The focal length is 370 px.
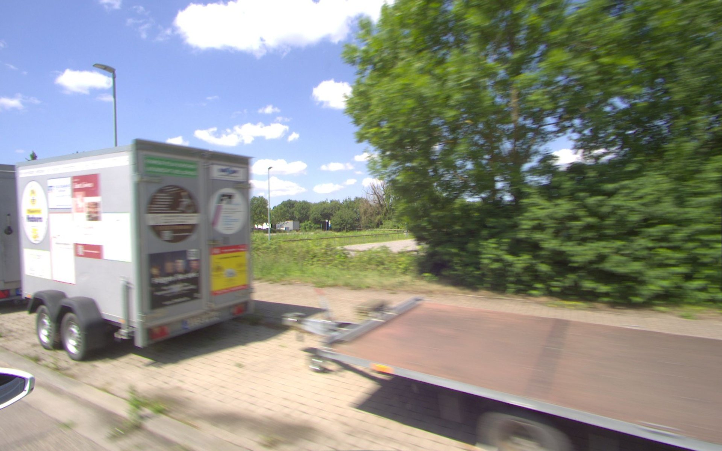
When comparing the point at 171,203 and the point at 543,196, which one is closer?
the point at 171,203

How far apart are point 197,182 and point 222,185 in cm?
36

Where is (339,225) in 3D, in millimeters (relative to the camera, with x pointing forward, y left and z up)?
(61259, 3757, 1150)

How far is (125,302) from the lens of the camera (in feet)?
13.0

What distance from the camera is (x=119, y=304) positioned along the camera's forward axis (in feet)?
13.5

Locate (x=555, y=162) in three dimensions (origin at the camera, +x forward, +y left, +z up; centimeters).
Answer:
(962, -506, 176)

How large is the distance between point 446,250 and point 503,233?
3.99ft

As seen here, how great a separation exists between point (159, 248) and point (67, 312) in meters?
1.71

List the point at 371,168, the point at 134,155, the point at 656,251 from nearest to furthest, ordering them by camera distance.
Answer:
the point at 134,155 < the point at 656,251 < the point at 371,168

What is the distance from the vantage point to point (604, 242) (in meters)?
6.04

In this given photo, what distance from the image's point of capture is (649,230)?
644 centimetres

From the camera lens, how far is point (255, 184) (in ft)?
16.3

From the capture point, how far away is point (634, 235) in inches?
267

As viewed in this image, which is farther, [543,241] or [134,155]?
[543,241]

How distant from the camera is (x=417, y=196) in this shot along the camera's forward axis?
10195 mm

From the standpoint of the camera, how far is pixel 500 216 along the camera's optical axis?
793 cm

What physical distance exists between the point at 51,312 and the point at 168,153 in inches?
95.9

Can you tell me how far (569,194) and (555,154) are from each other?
4.32 metres

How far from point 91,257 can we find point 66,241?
653mm

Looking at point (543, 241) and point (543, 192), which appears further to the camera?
point (543, 192)

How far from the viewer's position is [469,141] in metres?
6.45

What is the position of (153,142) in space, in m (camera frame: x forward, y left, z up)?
(3.95, 2.23, 0.93)

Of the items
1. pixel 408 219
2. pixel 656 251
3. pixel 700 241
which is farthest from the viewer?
pixel 408 219
